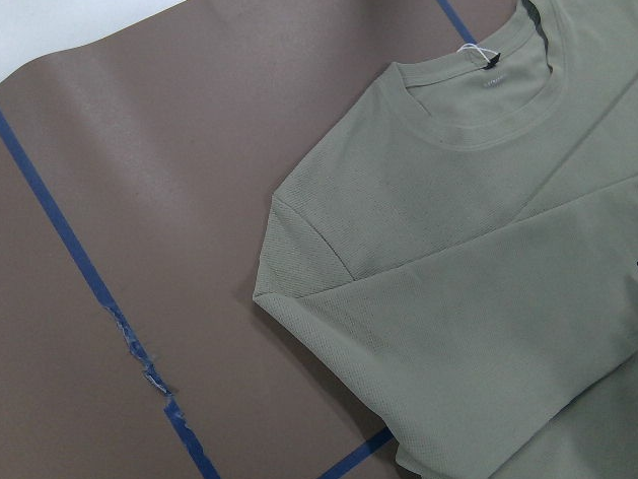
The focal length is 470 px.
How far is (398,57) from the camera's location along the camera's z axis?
43.8 centimetres

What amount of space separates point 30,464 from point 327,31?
1.377 feet

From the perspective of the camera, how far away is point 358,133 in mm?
416

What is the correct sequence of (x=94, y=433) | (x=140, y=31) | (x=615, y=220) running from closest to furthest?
1. (x=94, y=433)
2. (x=140, y=31)
3. (x=615, y=220)

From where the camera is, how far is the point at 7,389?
0.337 metres

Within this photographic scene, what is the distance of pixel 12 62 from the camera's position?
0.388 meters

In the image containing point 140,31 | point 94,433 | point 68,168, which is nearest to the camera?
point 94,433

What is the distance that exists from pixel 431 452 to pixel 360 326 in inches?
4.34

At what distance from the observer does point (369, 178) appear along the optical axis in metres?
0.410

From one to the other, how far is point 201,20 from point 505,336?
0.378 m

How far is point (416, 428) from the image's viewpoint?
14.49 inches

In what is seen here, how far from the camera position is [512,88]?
17.67 inches

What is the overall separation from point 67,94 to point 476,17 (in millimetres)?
378

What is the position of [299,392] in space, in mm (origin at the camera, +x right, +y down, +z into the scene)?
(-15, 119, 367)

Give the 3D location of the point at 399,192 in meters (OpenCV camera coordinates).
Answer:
(0.070, -0.041, 0.411)

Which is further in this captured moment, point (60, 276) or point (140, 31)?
point (140, 31)

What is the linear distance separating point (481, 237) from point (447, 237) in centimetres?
3.0

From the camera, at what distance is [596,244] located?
42.7 centimetres

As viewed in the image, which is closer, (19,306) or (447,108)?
(19,306)

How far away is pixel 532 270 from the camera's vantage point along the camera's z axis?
414 mm

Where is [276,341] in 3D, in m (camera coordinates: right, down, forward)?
(-0.034, 0.081, 0.372)

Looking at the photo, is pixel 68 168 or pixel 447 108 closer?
pixel 68 168

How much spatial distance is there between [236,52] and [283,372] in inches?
10.85
